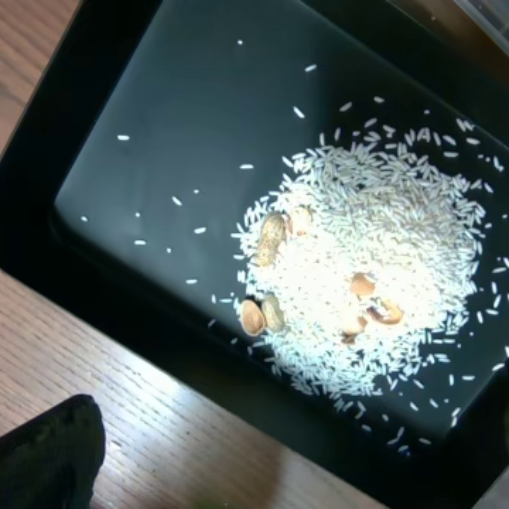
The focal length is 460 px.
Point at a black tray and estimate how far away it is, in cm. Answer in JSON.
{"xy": [129, 156], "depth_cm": 23.4}
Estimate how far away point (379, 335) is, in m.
0.24
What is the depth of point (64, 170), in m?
0.23
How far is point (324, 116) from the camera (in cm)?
22.6
